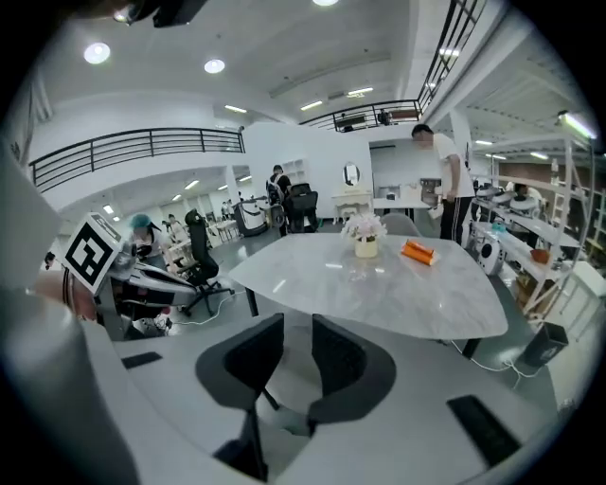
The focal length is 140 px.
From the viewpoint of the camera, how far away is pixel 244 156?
429.6cm

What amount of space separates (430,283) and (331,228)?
10.047 ft

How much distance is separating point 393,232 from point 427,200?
6.09 metres

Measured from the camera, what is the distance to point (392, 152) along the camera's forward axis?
439.1 cm

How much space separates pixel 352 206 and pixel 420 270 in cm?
329.9

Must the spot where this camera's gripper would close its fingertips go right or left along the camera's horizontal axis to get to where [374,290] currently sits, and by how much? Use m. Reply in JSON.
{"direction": "right", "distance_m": 0.248}

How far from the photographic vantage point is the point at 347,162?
3311mm

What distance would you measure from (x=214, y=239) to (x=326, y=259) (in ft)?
15.22

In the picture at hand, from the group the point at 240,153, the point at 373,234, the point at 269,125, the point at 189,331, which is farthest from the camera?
the point at 240,153

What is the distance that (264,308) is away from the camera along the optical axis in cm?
140.4

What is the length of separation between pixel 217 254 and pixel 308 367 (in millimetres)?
3614

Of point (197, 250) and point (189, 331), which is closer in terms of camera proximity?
point (189, 331)

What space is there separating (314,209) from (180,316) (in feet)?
8.07

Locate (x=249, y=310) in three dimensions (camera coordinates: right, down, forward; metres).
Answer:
(-0.551, 0.696, 1.408)

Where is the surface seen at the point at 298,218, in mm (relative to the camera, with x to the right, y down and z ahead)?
(-38, -427, 2260)

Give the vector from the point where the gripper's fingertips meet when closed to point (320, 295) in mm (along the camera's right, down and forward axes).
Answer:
(72, 115, 359)

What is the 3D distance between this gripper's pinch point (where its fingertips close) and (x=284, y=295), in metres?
0.42

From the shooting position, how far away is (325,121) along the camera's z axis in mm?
4324

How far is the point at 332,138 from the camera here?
3159 mm

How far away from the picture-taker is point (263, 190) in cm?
454.7

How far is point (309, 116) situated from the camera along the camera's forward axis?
618.3 centimetres

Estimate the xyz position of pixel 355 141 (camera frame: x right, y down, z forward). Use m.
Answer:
(1.382, -2.631, 3.052)

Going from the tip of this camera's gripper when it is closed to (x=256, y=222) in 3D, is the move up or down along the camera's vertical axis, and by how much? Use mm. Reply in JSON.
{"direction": "up", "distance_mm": 734}

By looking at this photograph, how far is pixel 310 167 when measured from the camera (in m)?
3.64

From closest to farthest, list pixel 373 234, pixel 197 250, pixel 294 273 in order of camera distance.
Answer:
pixel 373 234, pixel 294 273, pixel 197 250

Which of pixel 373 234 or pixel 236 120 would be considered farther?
pixel 236 120

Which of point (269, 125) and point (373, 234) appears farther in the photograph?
point (269, 125)
